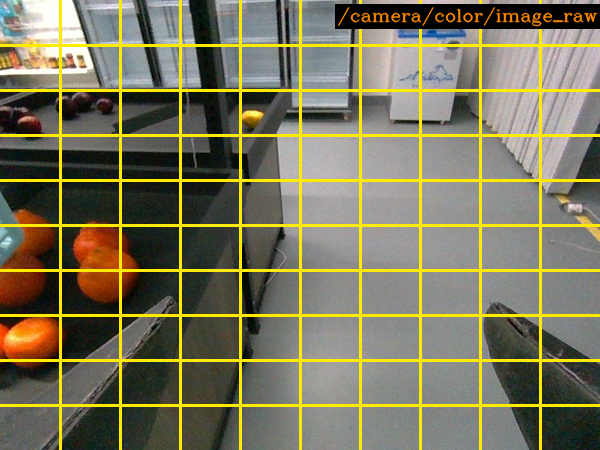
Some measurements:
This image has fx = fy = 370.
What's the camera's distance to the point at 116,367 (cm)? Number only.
7.2
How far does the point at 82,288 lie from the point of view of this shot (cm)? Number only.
64.4
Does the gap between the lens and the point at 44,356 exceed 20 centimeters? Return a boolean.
True
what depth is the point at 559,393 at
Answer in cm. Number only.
7.5
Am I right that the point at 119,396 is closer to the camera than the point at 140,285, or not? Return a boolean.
True
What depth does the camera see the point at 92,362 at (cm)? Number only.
7.4
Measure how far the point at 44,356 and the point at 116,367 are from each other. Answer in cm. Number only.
61.2
